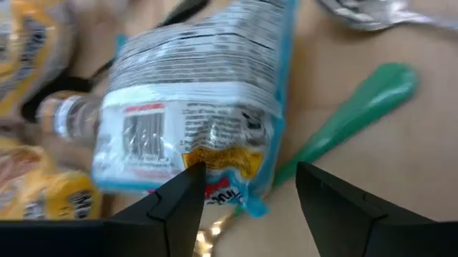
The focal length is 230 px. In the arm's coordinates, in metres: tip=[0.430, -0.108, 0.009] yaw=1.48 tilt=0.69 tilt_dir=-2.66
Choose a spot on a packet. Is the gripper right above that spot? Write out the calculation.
Packet: at (194, 115)
Going straight down, the gripper lands at: (252, 171)
Gap right in the picture ≈ -0.015 m
Gap up in the picture ≈ 0.022 m
Picture right, in the arm's axes = (cos(yaw), sin(yaw)) = (cos(1.48), sin(1.48)) = (0.091, 0.996)
Picture up, in the arm's axes = (-sin(yaw), cos(yaw)) = (-0.996, 0.091)
Move = gap right · picture right + gap up · picture up = -0.015 · (0.091, 0.996) + 0.022 · (-0.996, 0.091) = (-0.023, -0.013) m
New position = tip + move = (0.430, -0.108) + (-0.023, -0.013) = (0.407, -0.121) m
Distance to move = √((-0.023)² + (-0.013)²) = 0.026 m
Lined up (within 0.02 m)? 0.026 ≥ 0.02, so no
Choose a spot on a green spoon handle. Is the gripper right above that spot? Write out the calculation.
Green spoon handle: at (351, 115)
Going straight down, the gripper lands at: (252, 171)
Gap right in the picture ≈ 0.047 m
Gap up in the picture ≈ 0.027 m
Picture right, in the arm's axes = (cos(yaw), sin(yaw)) = (cos(1.48), sin(1.48)) = (0.091, 0.996)
Picture up, in the arm's axes = (-sin(yaw), cos(yaw)) = (-0.996, 0.091)
Move = gap right · picture right + gap up · picture up = 0.047 · (0.091, 0.996) + 0.027 · (-0.996, 0.091) = (-0.023, 0.049) m
New position = tip + move = (0.430, -0.108) + (-0.023, 0.049) = (0.407, -0.059) m
Distance to move = √((-0.023)² + 0.049²) = 0.054 m
Lined up (within 0.02 m)? 0.054 ≥ 0.02, so no
